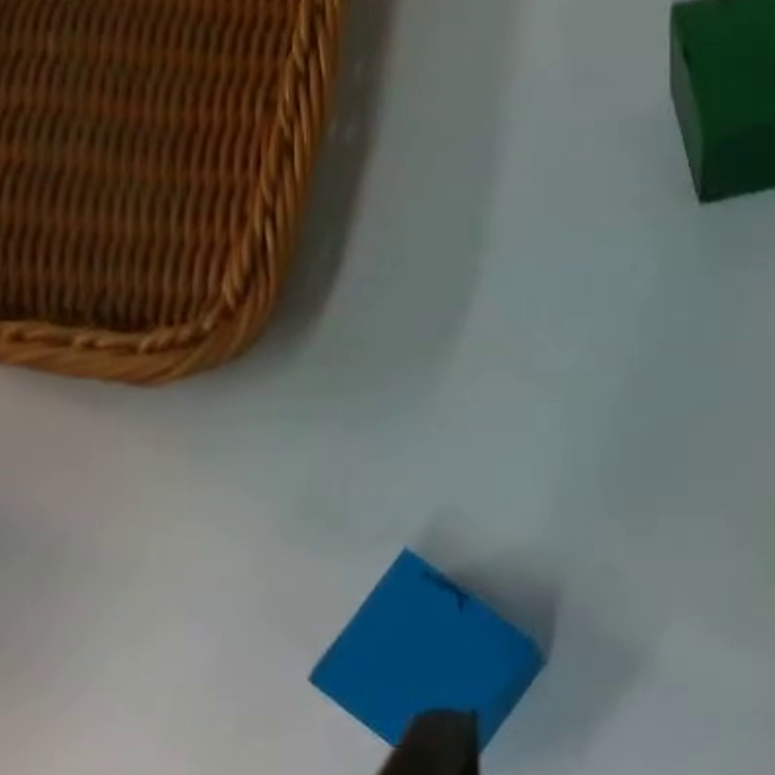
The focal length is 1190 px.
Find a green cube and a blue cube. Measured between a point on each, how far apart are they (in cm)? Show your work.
Green cube: pixel (760, 89), depth ≈ 38.3 cm
Blue cube: pixel (424, 648), depth ≈ 35.3 cm
Difference in the image plane ≈ 20.3 cm
Depth difference = 38.3 - 35.3 = 3.0 cm
Distance = √(difference in the image plane² + depth difference²) = √(20.3² + 3.0²) = 20.5 cm
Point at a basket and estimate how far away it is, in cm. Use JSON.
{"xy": [114, 118], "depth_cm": 45.2}
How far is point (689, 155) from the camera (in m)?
0.425
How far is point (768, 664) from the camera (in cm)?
38.5
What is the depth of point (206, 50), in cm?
45.6
